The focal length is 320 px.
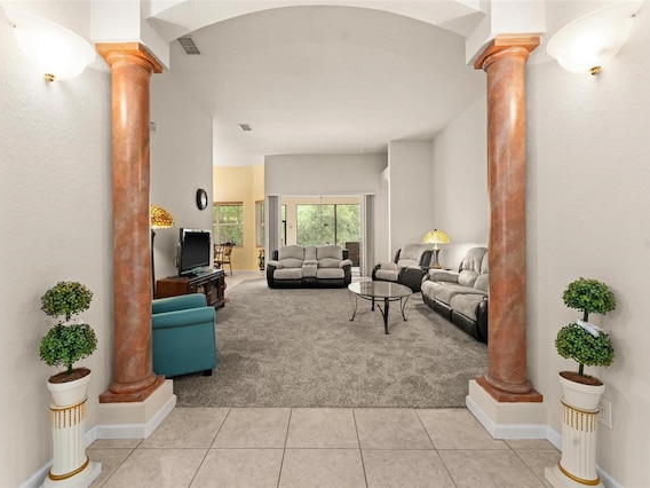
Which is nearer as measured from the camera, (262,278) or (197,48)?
(197,48)

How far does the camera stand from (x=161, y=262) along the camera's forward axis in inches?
156

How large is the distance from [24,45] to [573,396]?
9.98ft

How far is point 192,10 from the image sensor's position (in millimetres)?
2031

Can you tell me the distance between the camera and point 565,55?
153 cm

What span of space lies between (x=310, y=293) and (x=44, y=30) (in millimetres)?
5445

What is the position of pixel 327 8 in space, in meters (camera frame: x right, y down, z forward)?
(0.02, -2.19, 2.94)

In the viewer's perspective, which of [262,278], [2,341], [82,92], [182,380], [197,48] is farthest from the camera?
[262,278]

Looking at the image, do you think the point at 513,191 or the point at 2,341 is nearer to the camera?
the point at 2,341

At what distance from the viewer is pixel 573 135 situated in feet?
5.62

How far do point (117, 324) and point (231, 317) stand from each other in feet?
8.60

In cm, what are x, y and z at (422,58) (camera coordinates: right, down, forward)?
(118, -224, 385)

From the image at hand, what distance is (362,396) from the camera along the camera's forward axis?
236 cm

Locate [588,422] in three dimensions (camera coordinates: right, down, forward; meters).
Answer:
(1.22, 0.82, 1.48)

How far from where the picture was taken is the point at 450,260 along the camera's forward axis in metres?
6.40

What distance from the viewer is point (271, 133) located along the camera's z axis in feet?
22.2

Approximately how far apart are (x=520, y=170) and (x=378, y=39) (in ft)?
7.84

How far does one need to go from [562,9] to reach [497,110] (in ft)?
1.86

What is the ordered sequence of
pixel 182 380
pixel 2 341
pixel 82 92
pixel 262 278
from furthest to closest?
1. pixel 262 278
2. pixel 182 380
3. pixel 82 92
4. pixel 2 341

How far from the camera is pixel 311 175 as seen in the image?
28.6ft

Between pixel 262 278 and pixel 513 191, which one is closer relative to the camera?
pixel 513 191

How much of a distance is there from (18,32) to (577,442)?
3.20 m

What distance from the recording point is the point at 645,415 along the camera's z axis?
1.34 m
